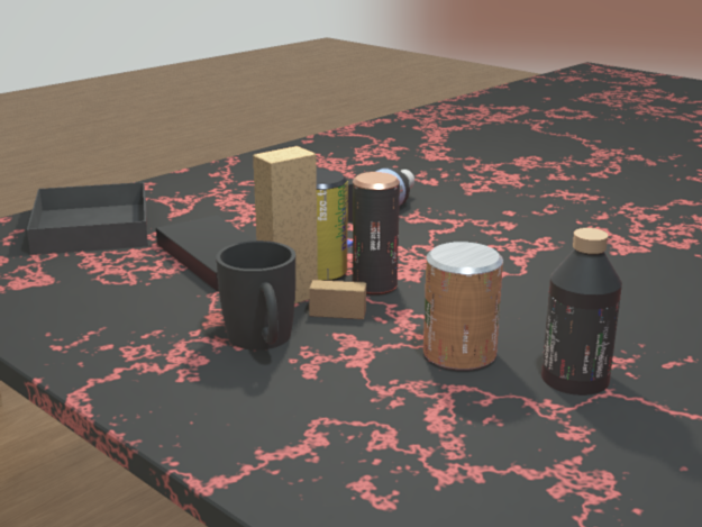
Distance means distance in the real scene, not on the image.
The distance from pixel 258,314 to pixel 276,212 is 12.5cm.
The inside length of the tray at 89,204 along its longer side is 16.1cm.
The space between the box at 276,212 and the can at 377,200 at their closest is 4.5cm.
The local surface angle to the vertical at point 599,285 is 33°.
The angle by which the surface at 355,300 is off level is 90°.
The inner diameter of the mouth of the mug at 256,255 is 7.3cm.
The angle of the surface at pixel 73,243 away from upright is 0°.
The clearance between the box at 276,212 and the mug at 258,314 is 2.3cm.
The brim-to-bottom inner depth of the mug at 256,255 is 8.6cm.
